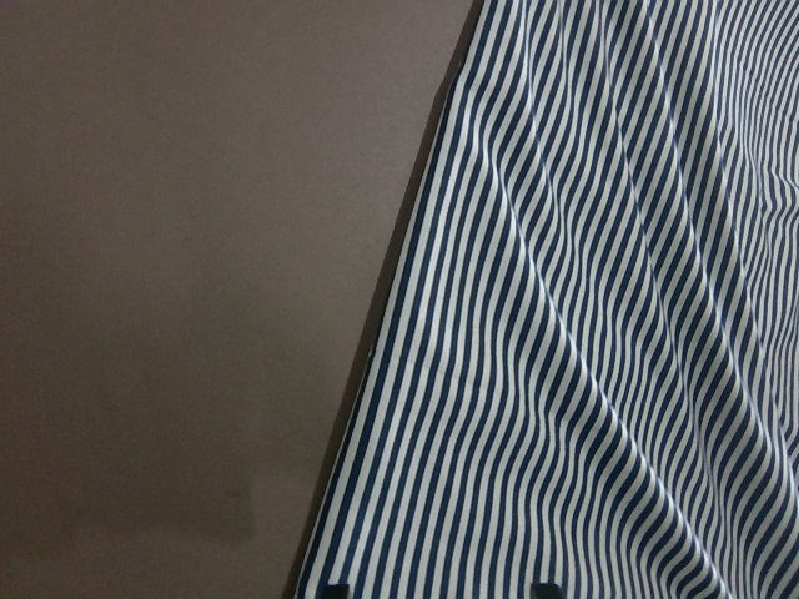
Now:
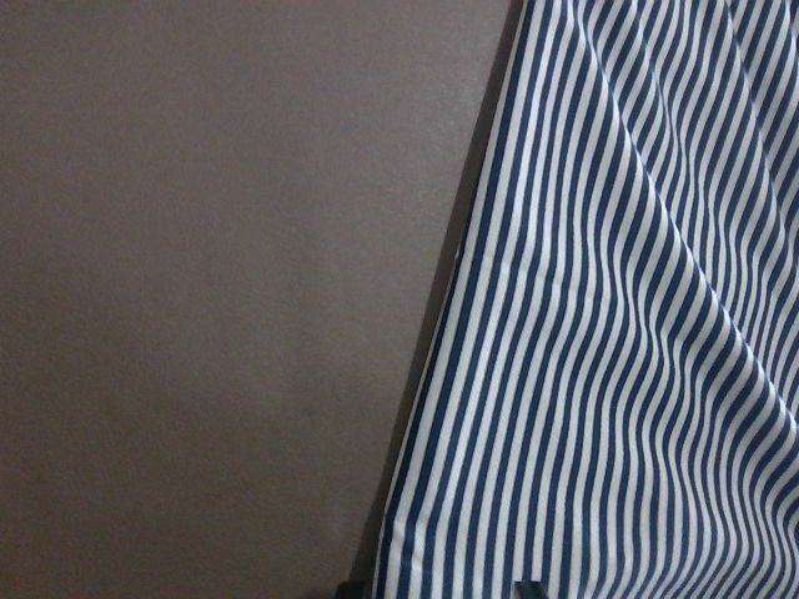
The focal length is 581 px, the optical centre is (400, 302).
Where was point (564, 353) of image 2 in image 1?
[461, 438]
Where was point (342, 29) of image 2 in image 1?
[273, 163]
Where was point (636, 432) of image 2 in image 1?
[525, 503]
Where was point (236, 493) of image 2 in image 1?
[166, 571]
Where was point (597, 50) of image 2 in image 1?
[499, 170]
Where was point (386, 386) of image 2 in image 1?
[302, 472]
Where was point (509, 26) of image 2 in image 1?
[422, 152]
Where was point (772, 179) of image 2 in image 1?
[654, 275]
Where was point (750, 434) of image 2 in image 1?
[628, 500]
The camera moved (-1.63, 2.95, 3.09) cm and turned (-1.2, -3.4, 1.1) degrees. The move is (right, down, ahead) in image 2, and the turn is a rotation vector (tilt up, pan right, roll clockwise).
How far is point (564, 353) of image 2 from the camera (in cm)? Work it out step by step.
Same point in image 1: (461, 438)
Lens distortion: small
With the camera's turn undone = (461, 438) rotated by (1.2, 3.4, -1.1) degrees = (498, 425)
Shift in y = 425 - 353 = 72 px
Pixels from centre = 425 - 302 = 123 px
Depth = (focal length · move down - pixels from centre · move ahead) / shift = (581 · 2.95 - 123 · 3.09) / 72 = (1713.95 - 380.07) / 72 = 1333.88 / 72 = 18.5 cm
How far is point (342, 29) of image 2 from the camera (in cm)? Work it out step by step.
Same point in image 1: (273, 163)
Lens distortion: small
With the camera's turn undone = (273, 163) rotated by (1.2, 3.4, -1.1) degrees = (305, 154)
Shift in y = 154 - 29 = 125 px
Pixels from centre = 154 - 302 = -148 px
Depth = (focal length · move down - pixels from centre · move ahead) / shift = (581 · 2.95 - (-148) · 3.09) / 125 = (1713.95 - (-457.32)) / 125 = 2171.27 / 125 = 17.4 cm
